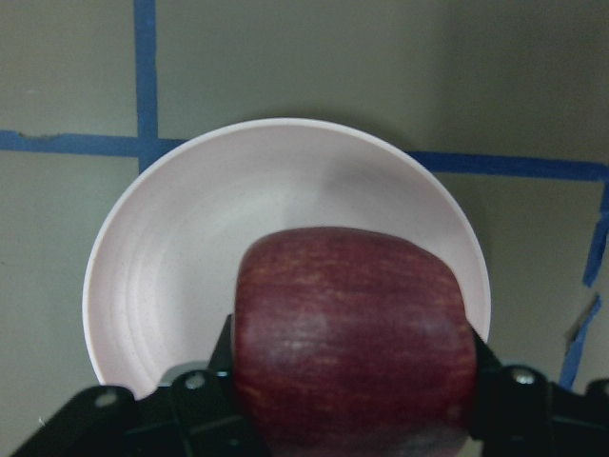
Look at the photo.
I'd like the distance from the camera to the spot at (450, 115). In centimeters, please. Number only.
22.1

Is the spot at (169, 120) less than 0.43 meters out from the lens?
Yes

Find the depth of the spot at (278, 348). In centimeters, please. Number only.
11.3

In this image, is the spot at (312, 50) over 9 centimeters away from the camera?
Yes

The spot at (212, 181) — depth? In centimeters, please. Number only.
21.5

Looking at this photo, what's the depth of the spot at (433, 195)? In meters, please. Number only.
0.204

